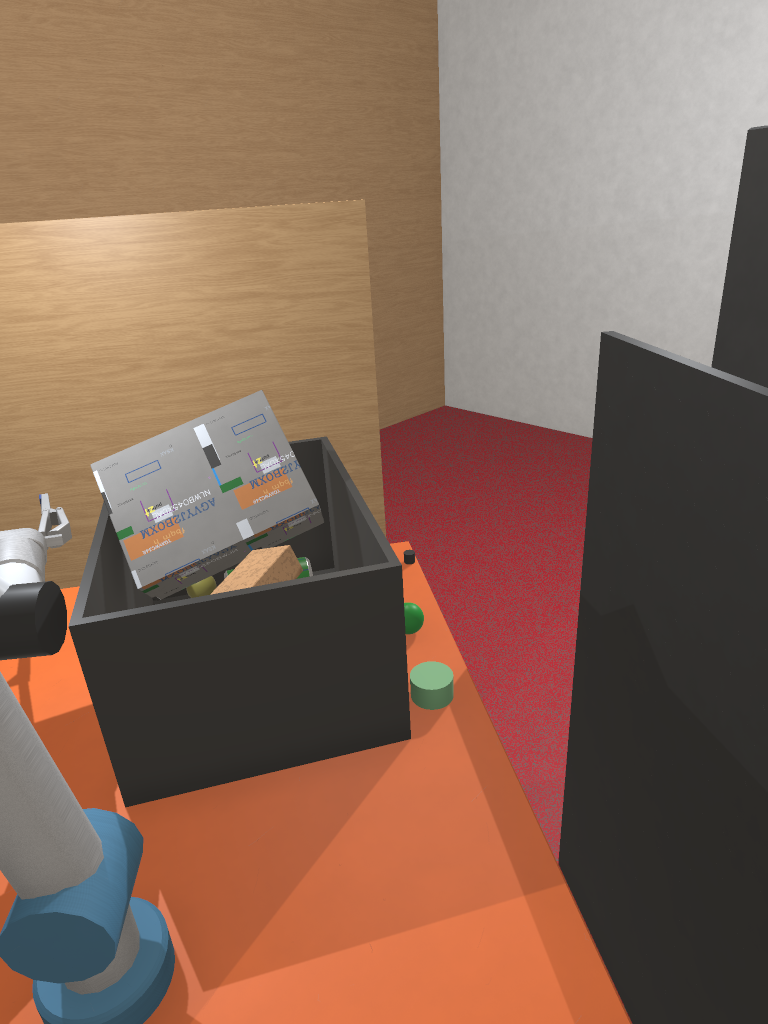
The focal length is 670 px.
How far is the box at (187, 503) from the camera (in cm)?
77.0
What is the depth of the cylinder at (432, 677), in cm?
78.2
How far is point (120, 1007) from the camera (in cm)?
47.8
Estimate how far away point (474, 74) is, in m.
3.925
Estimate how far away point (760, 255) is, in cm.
126.1
